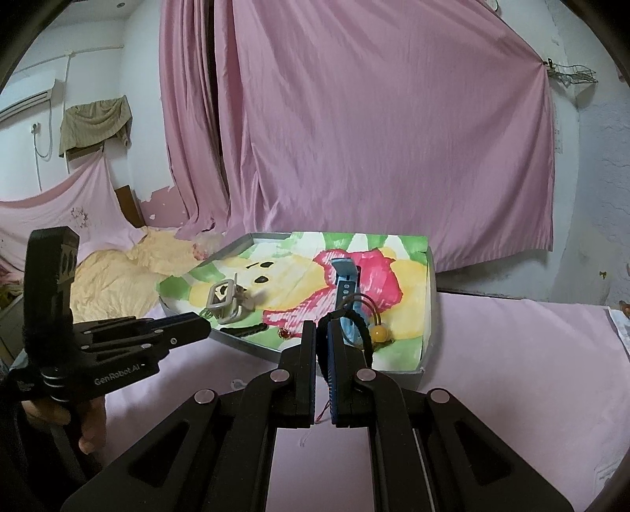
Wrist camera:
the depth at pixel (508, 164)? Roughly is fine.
Approximately 67 cm.

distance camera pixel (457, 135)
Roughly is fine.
About 73 cm from the camera.

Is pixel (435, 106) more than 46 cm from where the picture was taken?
yes

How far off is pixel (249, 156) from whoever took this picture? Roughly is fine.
Somewhere near 100 cm.

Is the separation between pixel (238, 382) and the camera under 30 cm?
yes

